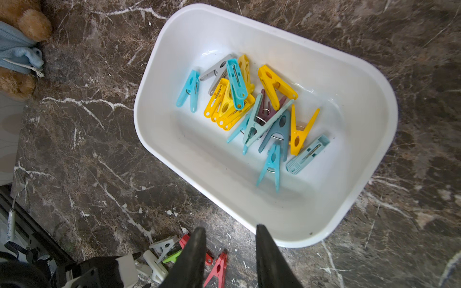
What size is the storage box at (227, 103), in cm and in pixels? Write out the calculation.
True span ≈ 24.5 cm
Edges: (148, 61), (369, 179)
Span in the image = √((369 - 148)² + (179 - 61)²) = 251 px
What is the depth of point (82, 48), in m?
0.334
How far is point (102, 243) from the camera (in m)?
0.321
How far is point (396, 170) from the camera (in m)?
0.169
